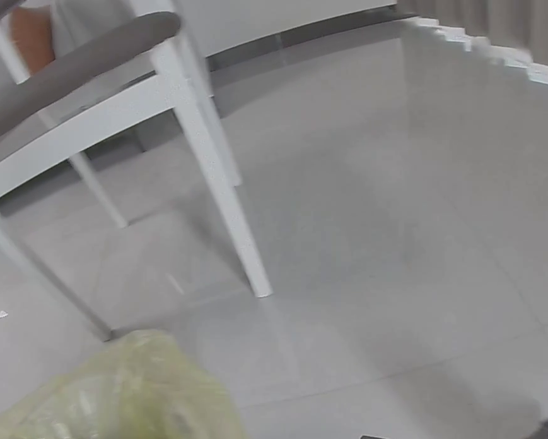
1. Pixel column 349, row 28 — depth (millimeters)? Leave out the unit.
1830
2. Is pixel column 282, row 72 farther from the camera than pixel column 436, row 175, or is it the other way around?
pixel column 282, row 72
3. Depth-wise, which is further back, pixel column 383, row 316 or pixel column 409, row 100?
pixel column 409, row 100
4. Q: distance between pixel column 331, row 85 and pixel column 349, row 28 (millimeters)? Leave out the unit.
868
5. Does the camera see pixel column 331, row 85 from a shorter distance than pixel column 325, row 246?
no
